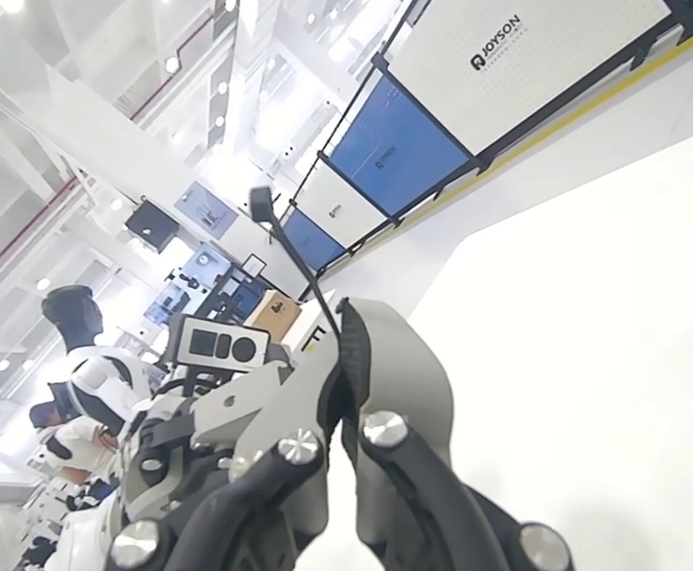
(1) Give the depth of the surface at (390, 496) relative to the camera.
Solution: roughly 0.08 m
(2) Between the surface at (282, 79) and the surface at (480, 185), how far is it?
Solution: roughly 4.19 m
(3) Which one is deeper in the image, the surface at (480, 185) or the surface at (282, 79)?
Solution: the surface at (282, 79)
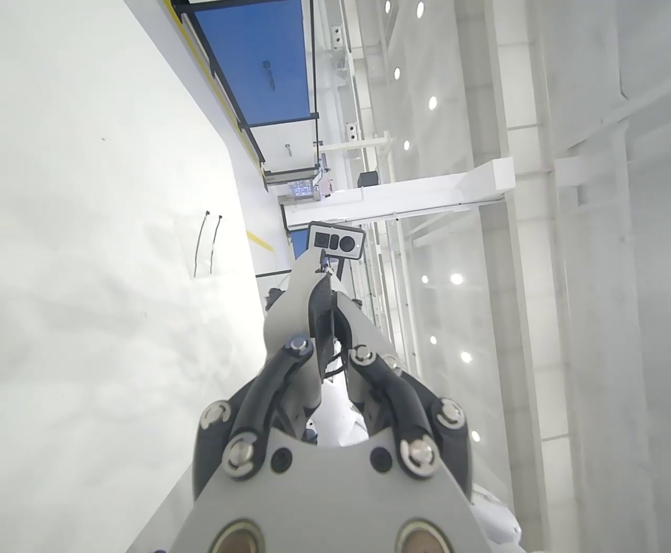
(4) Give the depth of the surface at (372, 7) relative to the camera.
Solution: roughly 3.95 m
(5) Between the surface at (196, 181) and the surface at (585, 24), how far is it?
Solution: roughly 3.83 m
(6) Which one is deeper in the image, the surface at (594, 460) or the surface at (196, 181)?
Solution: the surface at (594, 460)
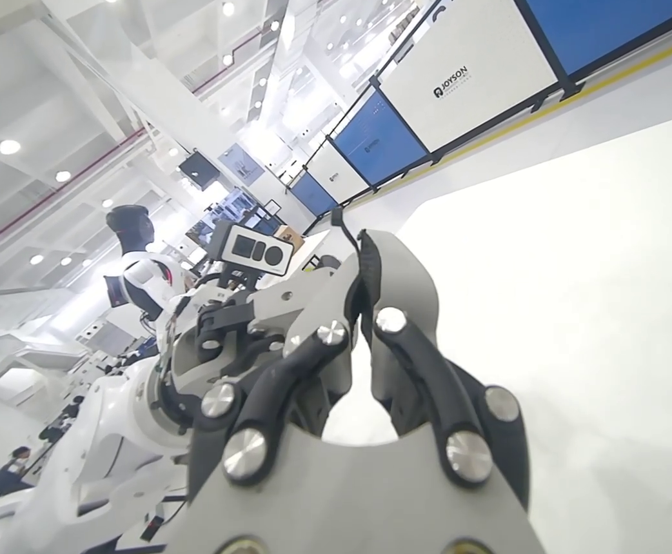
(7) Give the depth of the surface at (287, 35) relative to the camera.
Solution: roughly 4.91 m
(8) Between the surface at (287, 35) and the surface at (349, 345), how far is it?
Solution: roughly 6.54 m
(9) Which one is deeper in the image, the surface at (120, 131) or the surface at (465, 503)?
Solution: the surface at (120, 131)
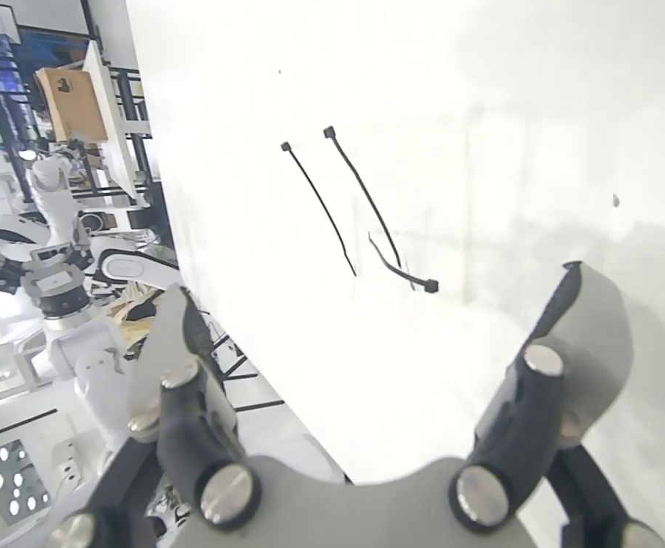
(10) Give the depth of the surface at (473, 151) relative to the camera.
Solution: roughly 0.13 m
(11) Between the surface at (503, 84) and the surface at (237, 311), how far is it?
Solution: roughly 0.50 m
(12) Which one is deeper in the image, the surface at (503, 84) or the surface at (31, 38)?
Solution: the surface at (31, 38)
